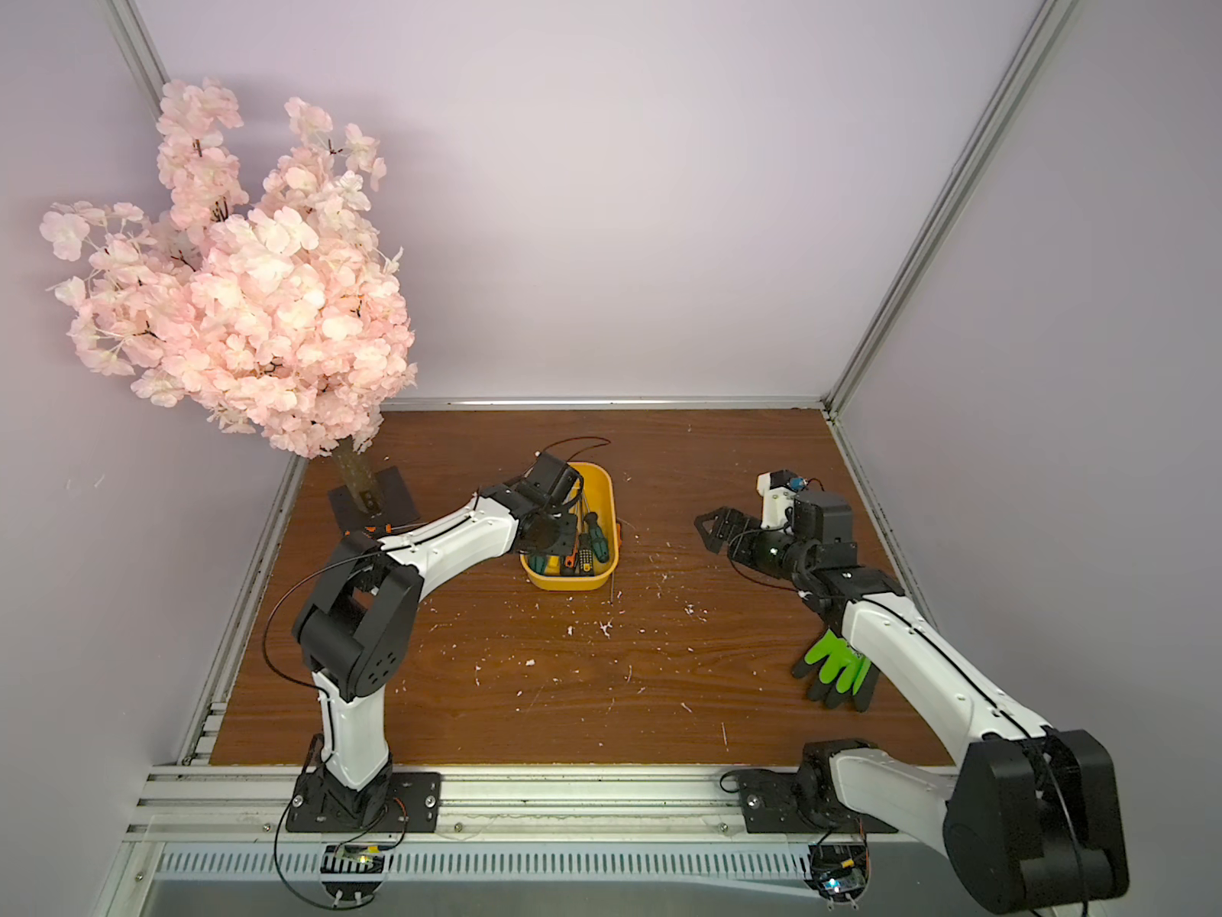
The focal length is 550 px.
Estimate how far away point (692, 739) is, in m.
0.806
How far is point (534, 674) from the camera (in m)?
0.864
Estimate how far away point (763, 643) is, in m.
0.891
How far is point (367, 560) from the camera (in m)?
0.538
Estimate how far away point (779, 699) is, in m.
0.846
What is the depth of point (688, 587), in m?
0.953
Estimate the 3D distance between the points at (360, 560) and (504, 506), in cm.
20.4
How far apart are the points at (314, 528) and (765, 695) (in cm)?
82.5
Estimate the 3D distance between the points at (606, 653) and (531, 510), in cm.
33.8
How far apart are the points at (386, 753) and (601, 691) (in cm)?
33.5
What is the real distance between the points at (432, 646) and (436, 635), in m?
0.020
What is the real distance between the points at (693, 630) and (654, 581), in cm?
10.2
